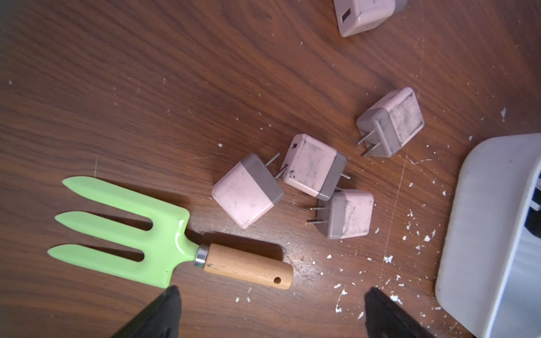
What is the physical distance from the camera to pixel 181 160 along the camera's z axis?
15.4cm

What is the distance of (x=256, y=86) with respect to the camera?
0.158 m

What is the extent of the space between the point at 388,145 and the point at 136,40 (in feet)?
0.699

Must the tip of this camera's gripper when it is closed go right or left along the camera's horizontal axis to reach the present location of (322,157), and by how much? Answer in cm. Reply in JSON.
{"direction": "right", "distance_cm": 4.3}

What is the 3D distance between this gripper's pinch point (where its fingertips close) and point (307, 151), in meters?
0.096

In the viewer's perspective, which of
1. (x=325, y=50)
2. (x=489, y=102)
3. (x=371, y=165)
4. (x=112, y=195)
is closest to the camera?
(x=112, y=195)

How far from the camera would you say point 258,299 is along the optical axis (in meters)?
0.199

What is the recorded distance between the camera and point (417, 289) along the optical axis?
0.262 metres

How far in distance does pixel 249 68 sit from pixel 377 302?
6.47 inches

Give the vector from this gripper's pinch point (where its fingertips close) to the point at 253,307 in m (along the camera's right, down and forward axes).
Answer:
(-0.018, 0.075, 0.104)

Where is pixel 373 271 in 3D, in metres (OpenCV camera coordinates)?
(0.127, 0.107, 0.234)

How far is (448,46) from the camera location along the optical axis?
0.198 meters

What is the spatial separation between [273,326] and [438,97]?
0.298 metres

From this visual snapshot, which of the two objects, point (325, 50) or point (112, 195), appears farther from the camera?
point (325, 50)

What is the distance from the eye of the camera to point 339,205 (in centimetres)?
17.1

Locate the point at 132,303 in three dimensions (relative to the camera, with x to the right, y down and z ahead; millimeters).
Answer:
(-121, 101, 165)

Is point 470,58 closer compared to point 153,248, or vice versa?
point 153,248

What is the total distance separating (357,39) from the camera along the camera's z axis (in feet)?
0.562

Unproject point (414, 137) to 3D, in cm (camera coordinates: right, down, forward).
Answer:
(15.9, -4.3, 21.0)

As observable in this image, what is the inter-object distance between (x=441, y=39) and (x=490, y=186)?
15.6cm

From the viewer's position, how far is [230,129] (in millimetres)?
159

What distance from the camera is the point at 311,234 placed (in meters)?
0.200

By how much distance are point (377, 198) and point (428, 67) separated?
13.7cm

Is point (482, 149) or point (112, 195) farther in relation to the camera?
point (482, 149)

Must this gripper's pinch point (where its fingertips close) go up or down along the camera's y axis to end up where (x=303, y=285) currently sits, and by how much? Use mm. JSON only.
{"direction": "down", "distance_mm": 60}

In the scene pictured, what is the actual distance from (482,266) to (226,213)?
0.285 meters

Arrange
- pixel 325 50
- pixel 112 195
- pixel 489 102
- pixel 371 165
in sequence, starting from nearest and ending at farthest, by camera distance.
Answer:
1. pixel 112 195
2. pixel 325 50
3. pixel 371 165
4. pixel 489 102
